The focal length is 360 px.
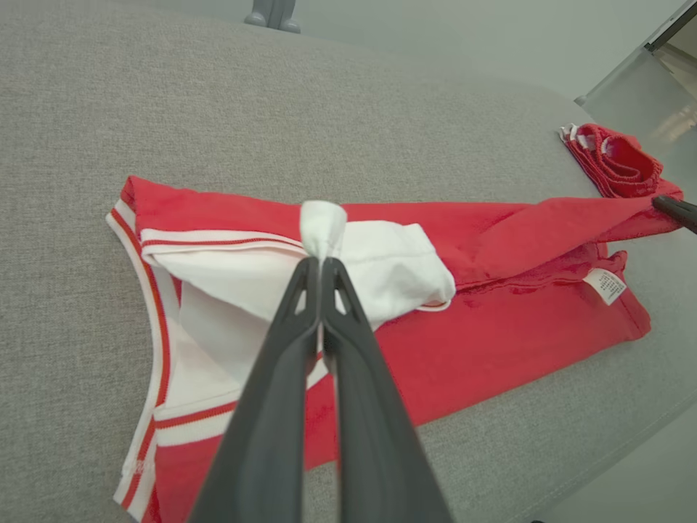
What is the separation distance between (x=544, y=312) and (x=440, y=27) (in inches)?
27.64

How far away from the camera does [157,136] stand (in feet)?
0.733

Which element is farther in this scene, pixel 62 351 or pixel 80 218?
pixel 80 218

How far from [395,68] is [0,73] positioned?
0.375m

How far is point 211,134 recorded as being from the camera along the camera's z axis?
24.3cm

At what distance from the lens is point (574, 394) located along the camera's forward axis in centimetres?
29.8

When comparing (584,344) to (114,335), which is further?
(584,344)

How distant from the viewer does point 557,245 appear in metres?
0.286

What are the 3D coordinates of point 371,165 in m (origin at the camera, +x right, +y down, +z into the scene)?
(0.019, -0.080, 0.297)

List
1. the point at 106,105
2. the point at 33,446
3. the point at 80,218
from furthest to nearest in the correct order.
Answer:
the point at 106,105 → the point at 80,218 → the point at 33,446

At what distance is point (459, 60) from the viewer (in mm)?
843

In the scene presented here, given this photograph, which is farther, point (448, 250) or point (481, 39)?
point (481, 39)

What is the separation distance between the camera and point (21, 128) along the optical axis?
0.612 feet

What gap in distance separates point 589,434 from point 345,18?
73.6cm

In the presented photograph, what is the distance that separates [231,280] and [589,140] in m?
0.526

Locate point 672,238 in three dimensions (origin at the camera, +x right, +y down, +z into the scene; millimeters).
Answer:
(438, -31, 509)

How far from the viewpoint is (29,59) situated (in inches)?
8.36

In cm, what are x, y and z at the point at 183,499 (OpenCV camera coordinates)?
(-7.0, 10.1, 14.3)

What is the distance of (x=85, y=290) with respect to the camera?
6.52 inches

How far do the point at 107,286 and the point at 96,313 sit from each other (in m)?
0.015

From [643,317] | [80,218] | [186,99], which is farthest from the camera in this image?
[643,317]

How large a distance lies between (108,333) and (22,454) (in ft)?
0.194

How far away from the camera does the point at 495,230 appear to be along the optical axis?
0.292 metres
